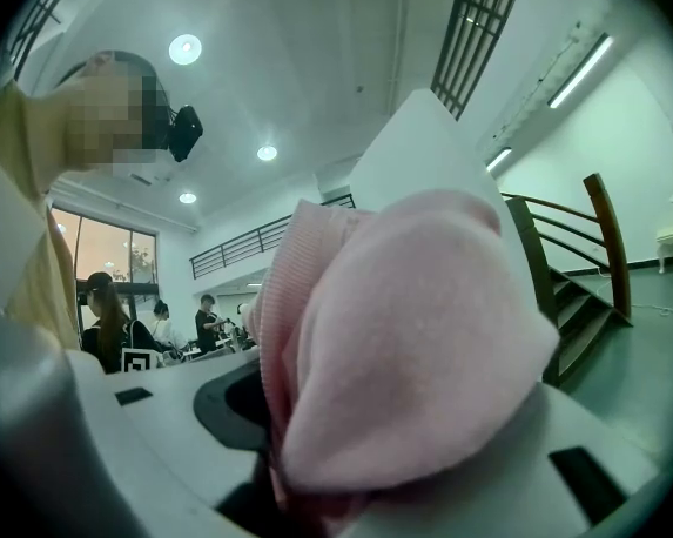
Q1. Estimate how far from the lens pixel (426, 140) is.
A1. 0.872 metres

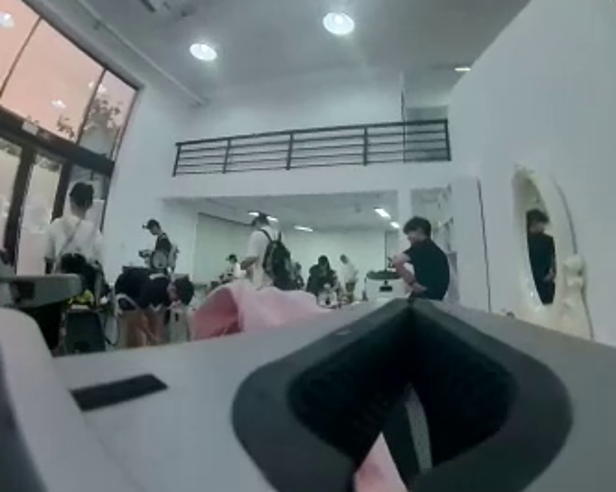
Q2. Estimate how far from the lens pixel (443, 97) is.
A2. 6.086 metres

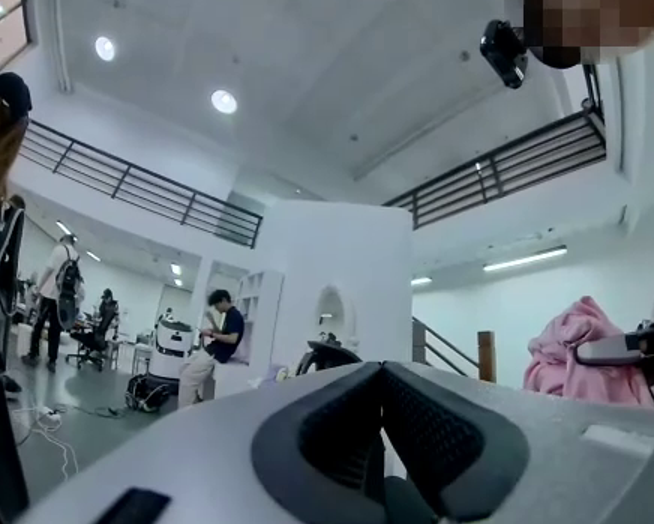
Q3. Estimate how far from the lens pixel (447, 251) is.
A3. 3.173 metres

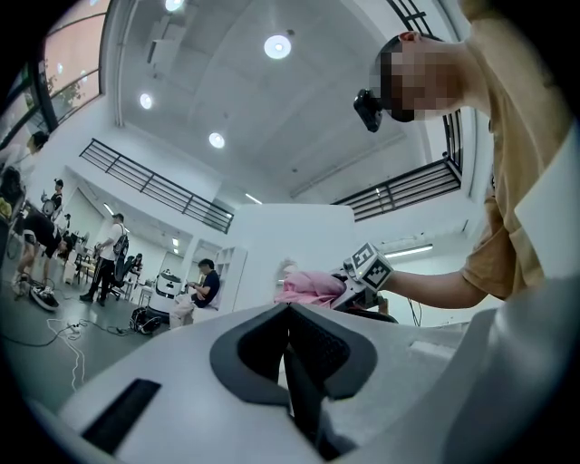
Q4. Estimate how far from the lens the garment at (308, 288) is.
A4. 0.283 metres

